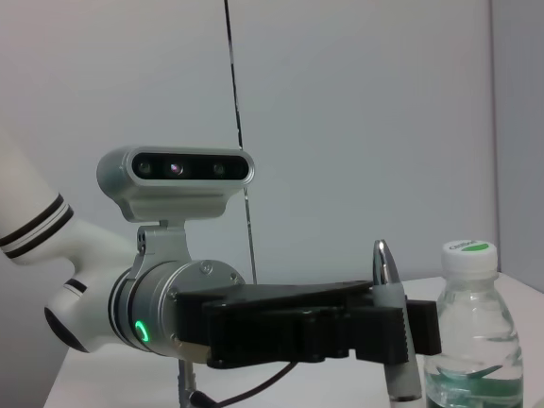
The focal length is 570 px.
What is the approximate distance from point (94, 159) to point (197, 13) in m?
0.24

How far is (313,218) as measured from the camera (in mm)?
818

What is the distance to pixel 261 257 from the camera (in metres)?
0.82

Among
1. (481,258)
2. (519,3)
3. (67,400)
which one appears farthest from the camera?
(519,3)

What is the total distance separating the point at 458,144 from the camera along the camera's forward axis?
0.82m

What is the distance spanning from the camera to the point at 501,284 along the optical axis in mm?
797

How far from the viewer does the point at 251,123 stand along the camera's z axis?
2.577 feet

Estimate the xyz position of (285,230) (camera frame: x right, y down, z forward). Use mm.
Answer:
(20, 39, 817)

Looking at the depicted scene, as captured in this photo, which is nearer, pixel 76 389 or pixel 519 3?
pixel 76 389

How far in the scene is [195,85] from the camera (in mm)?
768

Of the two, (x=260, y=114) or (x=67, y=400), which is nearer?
(x=67, y=400)

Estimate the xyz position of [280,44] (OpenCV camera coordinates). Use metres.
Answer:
(0.012, -0.215, 0.775)

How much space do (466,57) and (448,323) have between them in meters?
0.54

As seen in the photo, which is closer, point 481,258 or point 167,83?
point 481,258

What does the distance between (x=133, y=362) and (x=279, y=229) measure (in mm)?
278

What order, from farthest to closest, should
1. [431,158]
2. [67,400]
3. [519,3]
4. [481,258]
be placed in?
1. [431,158]
2. [519,3]
3. [67,400]
4. [481,258]

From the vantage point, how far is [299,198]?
0.81 metres

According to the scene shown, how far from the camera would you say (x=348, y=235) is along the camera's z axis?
0.83 meters

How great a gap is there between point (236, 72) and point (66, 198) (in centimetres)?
28.4

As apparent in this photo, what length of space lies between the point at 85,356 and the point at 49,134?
29.2cm

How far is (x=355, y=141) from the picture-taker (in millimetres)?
803

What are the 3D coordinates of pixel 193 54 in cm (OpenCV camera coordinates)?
(-10.5, -19.9, 76.2)

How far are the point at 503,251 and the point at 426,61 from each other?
0.948 ft
